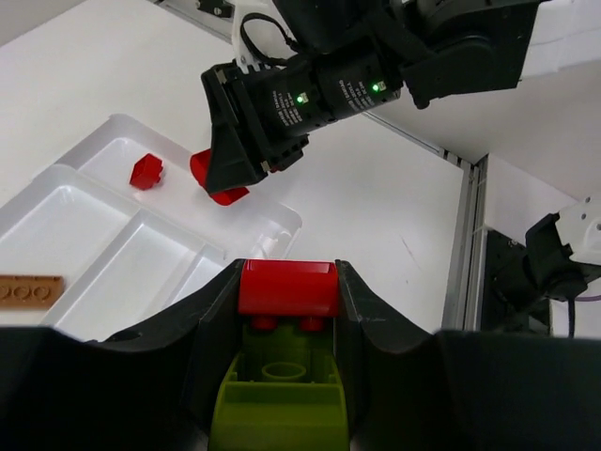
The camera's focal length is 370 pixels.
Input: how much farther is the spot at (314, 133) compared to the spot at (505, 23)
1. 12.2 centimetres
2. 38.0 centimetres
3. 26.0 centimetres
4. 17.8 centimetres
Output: 2.
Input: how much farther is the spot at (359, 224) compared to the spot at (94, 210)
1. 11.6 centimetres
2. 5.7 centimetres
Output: 1.
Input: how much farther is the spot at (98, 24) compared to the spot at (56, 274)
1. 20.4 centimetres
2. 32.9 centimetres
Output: 1.
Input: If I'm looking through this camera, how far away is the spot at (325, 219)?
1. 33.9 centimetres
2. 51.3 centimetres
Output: 2.
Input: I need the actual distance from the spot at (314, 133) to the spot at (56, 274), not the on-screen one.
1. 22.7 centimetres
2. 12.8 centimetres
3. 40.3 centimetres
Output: 3.
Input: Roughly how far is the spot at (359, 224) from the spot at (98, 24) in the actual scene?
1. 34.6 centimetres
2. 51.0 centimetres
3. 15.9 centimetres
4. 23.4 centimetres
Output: 2.
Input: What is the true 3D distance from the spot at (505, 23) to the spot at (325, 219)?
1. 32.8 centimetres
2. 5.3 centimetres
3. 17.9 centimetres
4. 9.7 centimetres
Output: 1.
